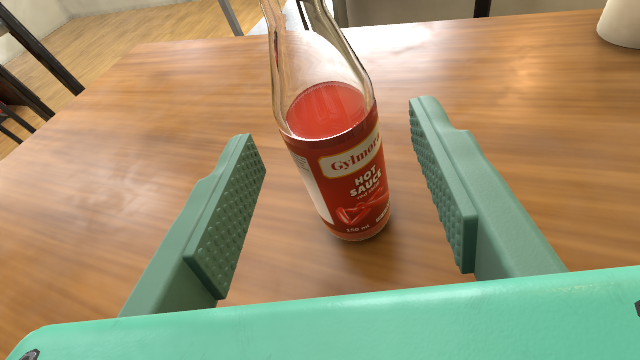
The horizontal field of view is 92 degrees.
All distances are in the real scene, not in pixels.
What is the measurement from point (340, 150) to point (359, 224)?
2.44 inches

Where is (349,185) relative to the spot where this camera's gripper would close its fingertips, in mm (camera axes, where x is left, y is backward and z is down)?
(-9, -6, 25)

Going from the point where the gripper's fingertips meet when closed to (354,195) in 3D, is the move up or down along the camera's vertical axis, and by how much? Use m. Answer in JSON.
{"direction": "down", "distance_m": 0.030}

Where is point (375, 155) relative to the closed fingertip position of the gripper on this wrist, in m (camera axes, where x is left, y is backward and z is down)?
(-0.021, -0.003, 0.011)

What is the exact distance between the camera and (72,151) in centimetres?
36.0

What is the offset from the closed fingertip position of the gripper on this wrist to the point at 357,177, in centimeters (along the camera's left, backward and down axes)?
(-1.3, -0.3, 2.1)

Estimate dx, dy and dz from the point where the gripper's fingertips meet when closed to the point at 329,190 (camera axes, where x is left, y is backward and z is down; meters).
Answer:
(0.001, -0.009, 0.028)

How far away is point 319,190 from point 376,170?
1.20 inches

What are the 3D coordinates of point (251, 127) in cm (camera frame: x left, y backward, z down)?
(6.7, -30.1, -5.1)

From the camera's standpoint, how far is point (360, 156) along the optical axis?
0.139m

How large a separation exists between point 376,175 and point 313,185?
0.032 m

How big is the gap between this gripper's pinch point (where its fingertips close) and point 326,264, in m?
0.090

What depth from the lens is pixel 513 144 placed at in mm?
213

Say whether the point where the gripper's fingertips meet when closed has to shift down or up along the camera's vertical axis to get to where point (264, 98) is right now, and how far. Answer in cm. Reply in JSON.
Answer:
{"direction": "up", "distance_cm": 6.3}

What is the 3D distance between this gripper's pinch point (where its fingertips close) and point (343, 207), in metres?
0.043

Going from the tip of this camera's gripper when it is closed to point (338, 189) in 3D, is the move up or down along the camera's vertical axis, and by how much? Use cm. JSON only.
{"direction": "down", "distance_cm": 2.7}

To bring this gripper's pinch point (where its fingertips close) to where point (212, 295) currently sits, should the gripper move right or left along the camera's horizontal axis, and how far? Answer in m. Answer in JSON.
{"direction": "left", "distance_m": 0.038}

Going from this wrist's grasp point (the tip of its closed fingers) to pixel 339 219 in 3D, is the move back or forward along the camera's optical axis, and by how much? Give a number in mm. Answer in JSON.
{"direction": "forward", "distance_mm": 31}

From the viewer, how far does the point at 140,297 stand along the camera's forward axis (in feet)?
0.248

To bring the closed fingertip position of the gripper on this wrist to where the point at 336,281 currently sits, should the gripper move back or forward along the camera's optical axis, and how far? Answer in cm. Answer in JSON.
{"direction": "forward", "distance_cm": 4.0}
